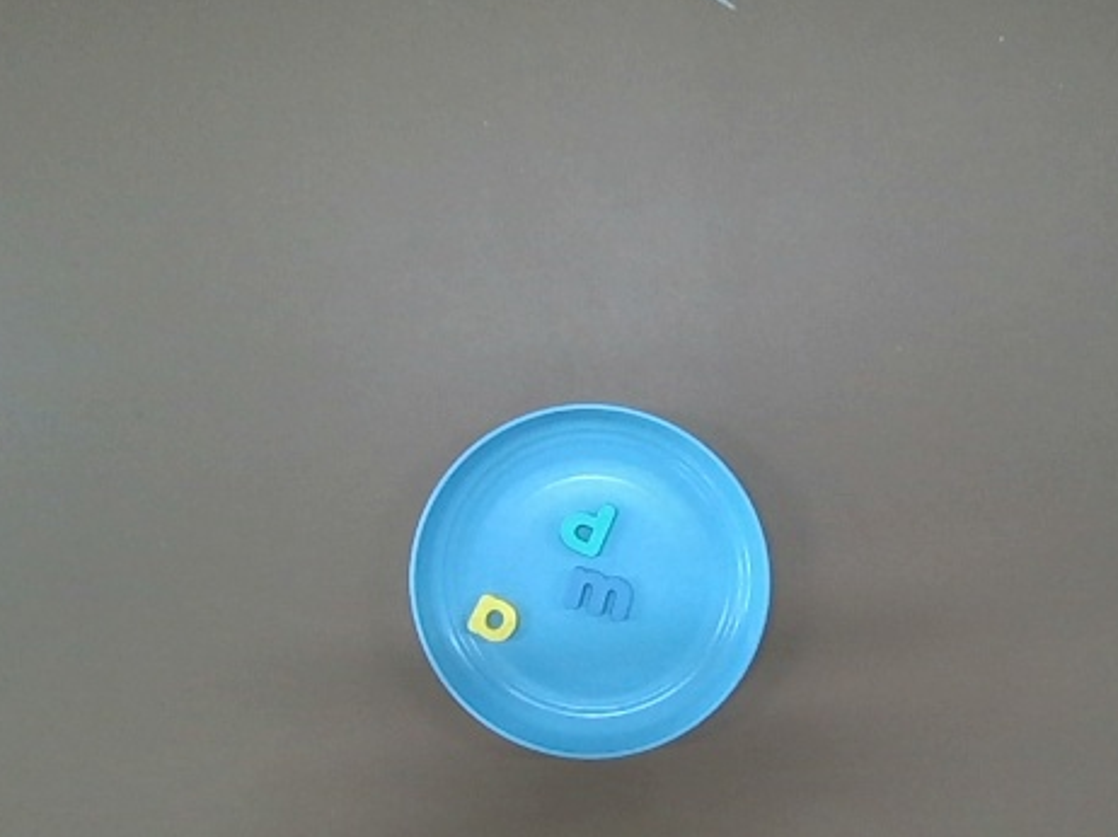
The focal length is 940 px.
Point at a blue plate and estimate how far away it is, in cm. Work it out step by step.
Pixel: (589, 562)
Opposite edges: (412, 582), (768, 582)
Apparent span = 768 - 412 = 356 px
Actual span ~ 19.6 cm
Distance = focal length * actual span / apparent span = 940 * 19.6 / 356 = 51.8 cm
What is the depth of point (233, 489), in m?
0.530
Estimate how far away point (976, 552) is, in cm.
54.2
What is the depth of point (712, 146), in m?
0.513
